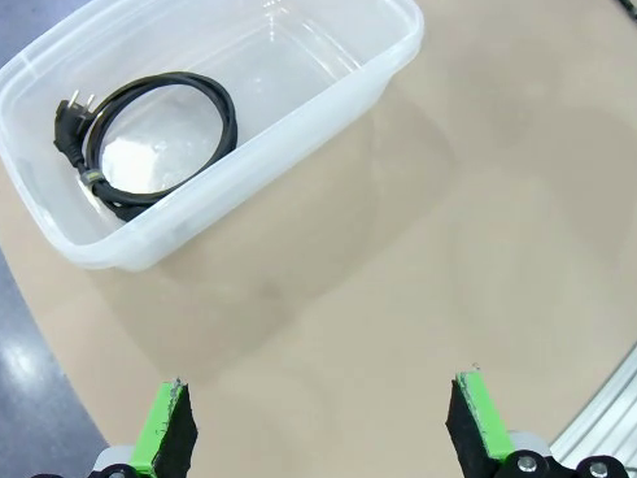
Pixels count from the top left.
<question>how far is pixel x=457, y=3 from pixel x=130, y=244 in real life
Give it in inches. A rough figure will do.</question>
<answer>I get 18 inches.</answer>
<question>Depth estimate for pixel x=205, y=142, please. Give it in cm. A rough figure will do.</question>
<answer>The depth is 42 centimetres.</answer>
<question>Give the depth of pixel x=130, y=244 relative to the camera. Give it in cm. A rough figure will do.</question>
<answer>Its depth is about 29 centimetres.</answer>
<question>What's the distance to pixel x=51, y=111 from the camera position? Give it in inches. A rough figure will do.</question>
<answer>Maybe 15 inches.</answer>
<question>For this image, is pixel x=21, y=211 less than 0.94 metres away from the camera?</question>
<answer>yes</answer>
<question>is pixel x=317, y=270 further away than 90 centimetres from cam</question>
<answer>no</answer>
